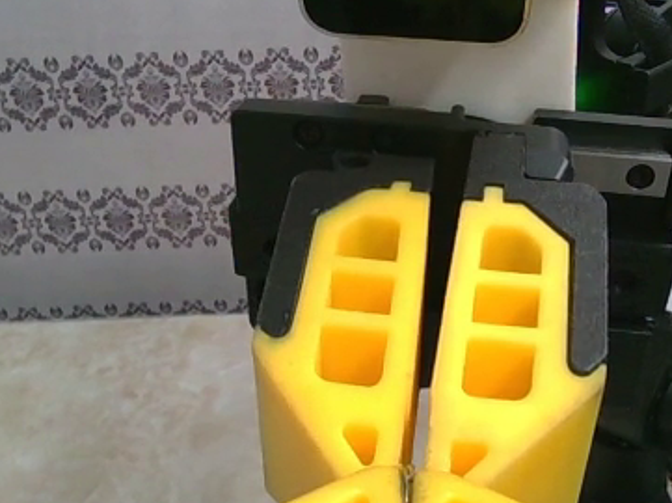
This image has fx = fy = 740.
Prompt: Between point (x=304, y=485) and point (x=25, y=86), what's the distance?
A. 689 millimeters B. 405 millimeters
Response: A. 689 millimeters

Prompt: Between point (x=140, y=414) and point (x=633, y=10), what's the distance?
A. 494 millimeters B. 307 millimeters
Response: A. 494 millimeters

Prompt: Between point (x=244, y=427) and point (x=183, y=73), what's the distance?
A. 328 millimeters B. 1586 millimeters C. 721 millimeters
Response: A. 328 millimeters

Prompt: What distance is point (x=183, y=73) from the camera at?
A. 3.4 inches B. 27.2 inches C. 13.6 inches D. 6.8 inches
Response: B. 27.2 inches

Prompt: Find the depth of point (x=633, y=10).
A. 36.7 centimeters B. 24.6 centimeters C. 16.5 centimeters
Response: B. 24.6 centimeters

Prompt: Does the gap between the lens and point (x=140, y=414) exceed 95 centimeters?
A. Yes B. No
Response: B. No

